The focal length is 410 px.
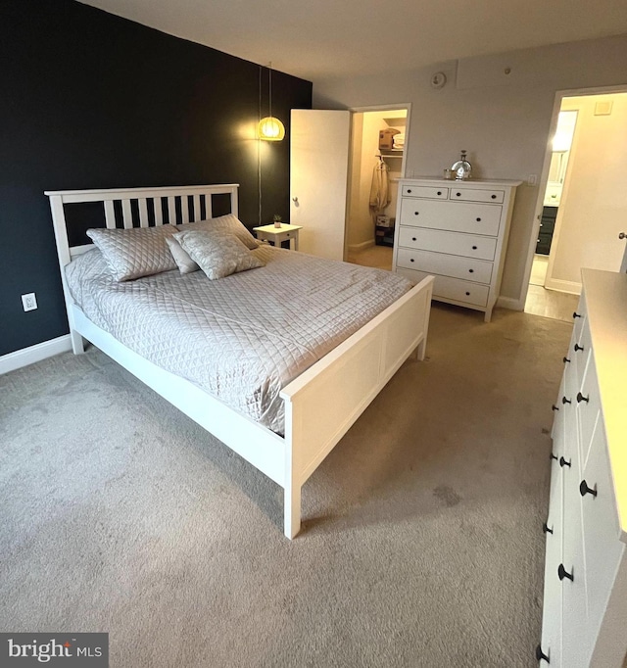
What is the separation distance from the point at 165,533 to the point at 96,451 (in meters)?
0.72

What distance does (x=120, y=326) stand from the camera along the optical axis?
93.4 inches

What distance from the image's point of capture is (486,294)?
153 inches

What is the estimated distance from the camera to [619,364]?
3.88 feet

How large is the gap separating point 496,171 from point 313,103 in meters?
2.39

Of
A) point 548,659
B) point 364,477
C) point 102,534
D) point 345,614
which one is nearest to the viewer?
point 548,659

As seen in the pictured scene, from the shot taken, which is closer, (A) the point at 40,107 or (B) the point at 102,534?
(B) the point at 102,534

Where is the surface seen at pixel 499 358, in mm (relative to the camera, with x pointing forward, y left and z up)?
(3227, -1454, -196)

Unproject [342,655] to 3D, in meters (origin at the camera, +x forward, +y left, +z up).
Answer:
(1.28, -0.09, -1.00)

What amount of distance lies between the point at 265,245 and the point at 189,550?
269cm

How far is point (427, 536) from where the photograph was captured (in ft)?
5.58

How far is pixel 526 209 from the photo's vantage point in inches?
155

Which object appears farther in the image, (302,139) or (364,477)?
(302,139)

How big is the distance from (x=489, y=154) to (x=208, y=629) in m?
4.33

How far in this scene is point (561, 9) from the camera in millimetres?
2672

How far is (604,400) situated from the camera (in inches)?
40.3

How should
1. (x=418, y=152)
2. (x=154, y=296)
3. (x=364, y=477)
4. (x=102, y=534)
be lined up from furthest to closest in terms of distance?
(x=418, y=152) > (x=154, y=296) > (x=364, y=477) > (x=102, y=534)

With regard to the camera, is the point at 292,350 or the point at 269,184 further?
the point at 269,184

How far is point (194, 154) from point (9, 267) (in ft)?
5.92

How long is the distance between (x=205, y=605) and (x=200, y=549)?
0.23 m

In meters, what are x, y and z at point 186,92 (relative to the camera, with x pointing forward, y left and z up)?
(3.52, 1.08, 2.06)

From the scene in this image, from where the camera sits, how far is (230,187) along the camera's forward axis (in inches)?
157

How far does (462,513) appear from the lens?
1.81m
